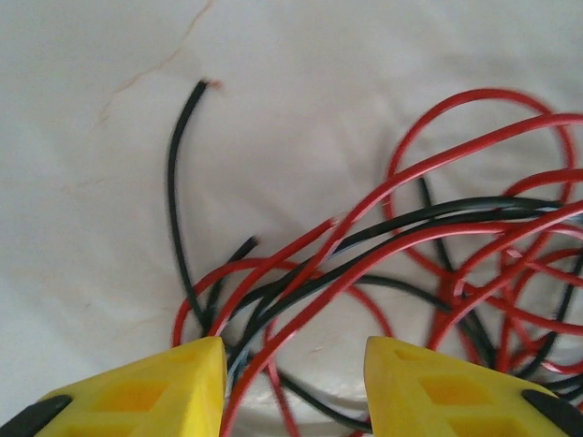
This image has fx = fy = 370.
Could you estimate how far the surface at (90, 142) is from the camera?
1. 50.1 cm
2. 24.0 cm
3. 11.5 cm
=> 3
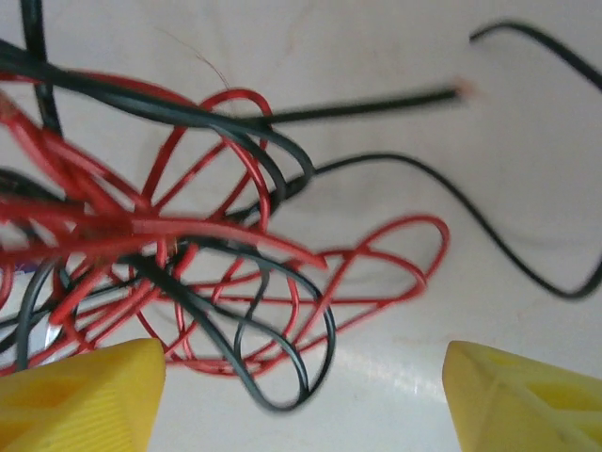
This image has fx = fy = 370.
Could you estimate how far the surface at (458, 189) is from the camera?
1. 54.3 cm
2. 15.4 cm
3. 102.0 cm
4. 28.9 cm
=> 2
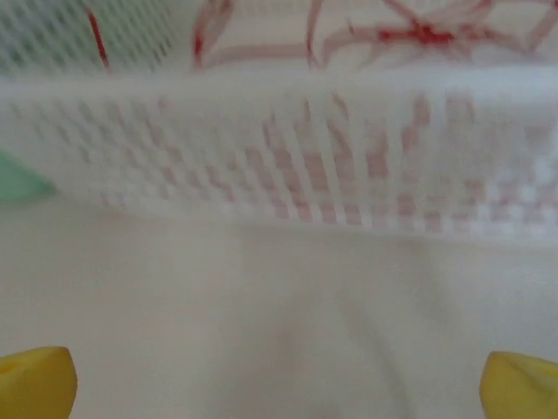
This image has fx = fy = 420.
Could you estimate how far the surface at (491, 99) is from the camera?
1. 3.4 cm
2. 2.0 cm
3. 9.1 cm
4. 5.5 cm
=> 3
